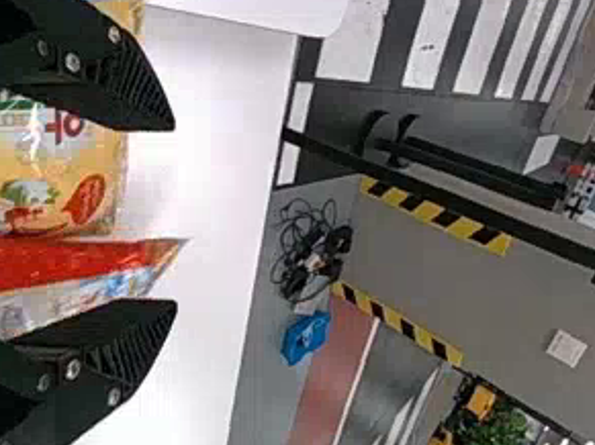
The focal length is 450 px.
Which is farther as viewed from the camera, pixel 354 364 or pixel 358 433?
pixel 358 433

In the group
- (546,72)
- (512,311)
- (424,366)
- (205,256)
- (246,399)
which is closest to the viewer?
(205,256)

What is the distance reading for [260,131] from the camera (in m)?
0.510

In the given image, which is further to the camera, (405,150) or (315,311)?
(315,311)

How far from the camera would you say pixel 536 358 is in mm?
1888

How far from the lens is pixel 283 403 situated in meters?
2.768

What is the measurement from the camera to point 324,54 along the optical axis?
1.665 meters

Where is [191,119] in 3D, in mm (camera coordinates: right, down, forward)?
(-100, -98, 422)

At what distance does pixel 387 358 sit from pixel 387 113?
2798 millimetres

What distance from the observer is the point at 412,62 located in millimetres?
2202

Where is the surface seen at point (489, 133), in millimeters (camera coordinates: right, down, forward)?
(1709, -793, 3829)

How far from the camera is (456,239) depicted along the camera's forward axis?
202.7 centimetres

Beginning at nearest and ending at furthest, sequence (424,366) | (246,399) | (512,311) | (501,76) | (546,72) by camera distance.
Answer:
(512,311)
(246,399)
(501,76)
(546,72)
(424,366)

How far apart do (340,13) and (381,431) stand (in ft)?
19.085

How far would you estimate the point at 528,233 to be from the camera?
44.35 inches

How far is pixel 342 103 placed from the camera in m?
1.889

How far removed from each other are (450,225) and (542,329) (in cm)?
59.2

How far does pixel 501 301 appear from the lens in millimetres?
1942

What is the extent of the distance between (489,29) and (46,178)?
124.91 inches

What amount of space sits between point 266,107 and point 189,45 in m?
0.129

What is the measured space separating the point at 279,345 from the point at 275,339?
0.076m

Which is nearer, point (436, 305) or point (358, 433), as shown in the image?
point (436, 305)

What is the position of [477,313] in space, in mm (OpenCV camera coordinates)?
(836, 423, 2022)
